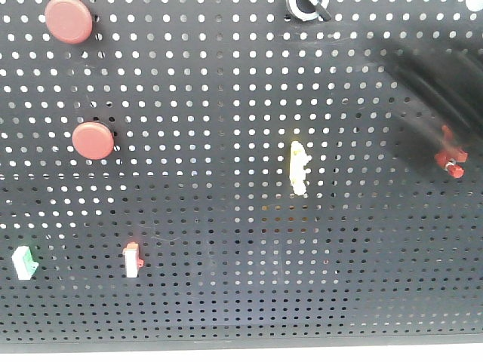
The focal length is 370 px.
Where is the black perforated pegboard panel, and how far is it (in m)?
(173, 173), 0.408 m
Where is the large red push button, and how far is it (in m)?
(93, 140), 0.364 m
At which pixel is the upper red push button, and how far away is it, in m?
(69, 21), 0.317 m
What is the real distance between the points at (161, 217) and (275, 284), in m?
0.172
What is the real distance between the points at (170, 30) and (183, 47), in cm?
1.8
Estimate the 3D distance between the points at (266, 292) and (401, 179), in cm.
21.8
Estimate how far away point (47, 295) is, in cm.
47.9
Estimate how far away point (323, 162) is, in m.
0.408
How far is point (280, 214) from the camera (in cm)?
43.6
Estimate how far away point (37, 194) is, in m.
0.413
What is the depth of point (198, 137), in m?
0.391
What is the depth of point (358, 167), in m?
0.414
